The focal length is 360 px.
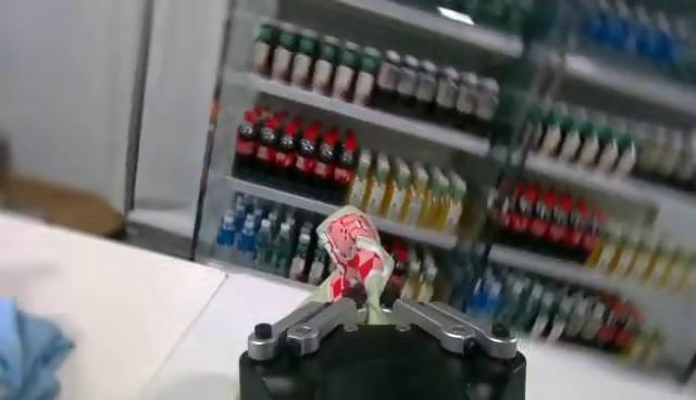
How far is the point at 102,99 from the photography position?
181.6 cm

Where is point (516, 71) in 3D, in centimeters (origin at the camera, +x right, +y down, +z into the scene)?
(56.2, -45.0, 119.3)

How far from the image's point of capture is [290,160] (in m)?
1.263

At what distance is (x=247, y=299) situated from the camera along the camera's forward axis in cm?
55.4

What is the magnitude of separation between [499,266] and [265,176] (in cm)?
104.5

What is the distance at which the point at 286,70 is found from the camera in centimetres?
121.1

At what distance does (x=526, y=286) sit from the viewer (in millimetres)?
1432

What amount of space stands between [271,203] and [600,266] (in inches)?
52.22

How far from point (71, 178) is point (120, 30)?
33.09 inches

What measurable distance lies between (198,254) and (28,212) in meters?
1.081

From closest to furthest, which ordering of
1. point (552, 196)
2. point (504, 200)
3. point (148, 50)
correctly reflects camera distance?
point (504, 200), point (552, 196), point (148, 50)

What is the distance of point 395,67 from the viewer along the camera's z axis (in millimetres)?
1201

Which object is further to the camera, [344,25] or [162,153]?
[162,153]

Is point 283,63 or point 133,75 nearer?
point 283,63

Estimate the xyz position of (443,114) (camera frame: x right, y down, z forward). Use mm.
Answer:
(333, -320, 1259)

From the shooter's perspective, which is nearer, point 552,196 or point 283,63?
point 283,63

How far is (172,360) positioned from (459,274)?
3.432 feet

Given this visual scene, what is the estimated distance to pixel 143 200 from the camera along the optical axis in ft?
6.441

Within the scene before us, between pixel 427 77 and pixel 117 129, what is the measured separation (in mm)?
1607

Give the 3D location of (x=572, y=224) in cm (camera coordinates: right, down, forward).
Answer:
(83.9, 6.9, 133.2)

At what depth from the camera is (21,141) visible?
1.889 meters

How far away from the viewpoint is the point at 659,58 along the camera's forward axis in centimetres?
122.4

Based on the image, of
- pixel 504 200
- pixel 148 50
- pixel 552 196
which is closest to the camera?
pixel 504 200
